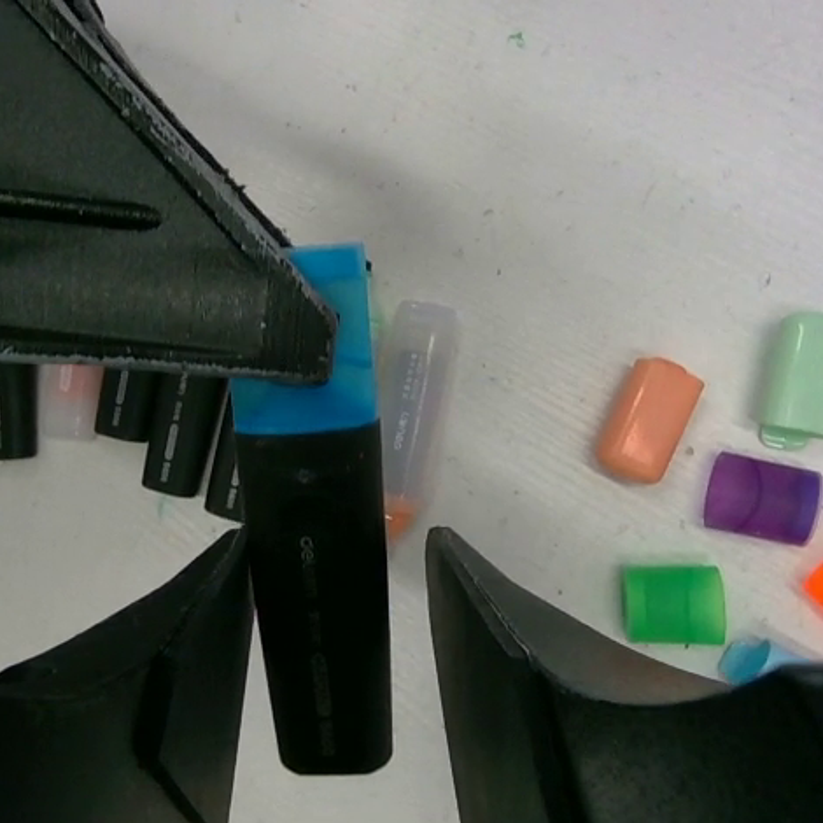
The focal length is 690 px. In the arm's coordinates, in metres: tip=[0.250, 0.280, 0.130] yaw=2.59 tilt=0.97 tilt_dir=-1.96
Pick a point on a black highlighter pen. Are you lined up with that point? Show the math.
Black highlighter pen: pixel (307, 442)
Where the gripper would land if lowered straight down: (340, 514)
Offset right in the picture ≈ 0.002 m
Offset up in the picture ≈ 0.014 m
Picture right, in the arm's axes = (cos(yaw), sin(yaw)) = (cos(2.59), sin(2.59)) = (-0.852, 0.524)
Picture up, in the arm's axes = (-sin(yaw), cos(yaw)) = (-0.524, -0.852)
Move = offset right × picture right + offset up × picture up = 0.002 × (-0.852, 0.524) + 0.014 × (-0.524, -0.852) = (-0.009, -0.011) m
Target = tip + move = (0.250, 0.280) + (-0.009, -0.011) = (0.241, 0.269) m
Length of the move = √((-0.009)² + (-0.011)²) = 0.014 m
Lined up (within 0.02 m)? 0.014 < 0.02, so yes
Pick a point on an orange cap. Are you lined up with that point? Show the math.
Orange cap: pixel (657, 398)
Where the gripper would land if lowered straight down: (340, 514)
Offset right in the picture ≈ 0.085 m
Offset up in the picture ≈ 0.035 m
Picture right, in the arm's axes = (cos(yaw), sin(yaw)) = (cos(2.59), sin(2.59)) = (-0.852, 0.524)
Picture up, in the arm's axes = (-sin(yaw), cos(yaw)) = (-0.524, -0.852)
Move = offset right × picture right + offset up × picture up = 0.085 × (-0.852, 0.524) + 0.035 × (-0.524, -0.852) = (-0.091, 0.015) m
Target = tip + move = (0.250, 0.280) + (-0.091, 0.015) = (0.159, 0.295) m
Length of the move = √((-0.091)² + 0.015²) = 0.092 m
Lined up (within 0.02 m)? 0.092 ≥ 0.02, so no
